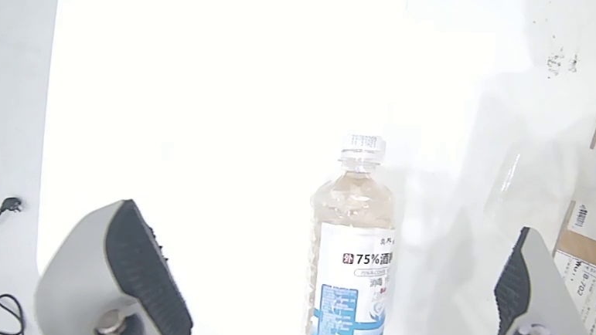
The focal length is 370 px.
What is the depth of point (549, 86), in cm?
28.7
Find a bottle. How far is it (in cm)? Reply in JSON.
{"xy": [352, 208], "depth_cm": 25.7}
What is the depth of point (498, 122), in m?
0.295
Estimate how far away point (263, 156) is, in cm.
31.1
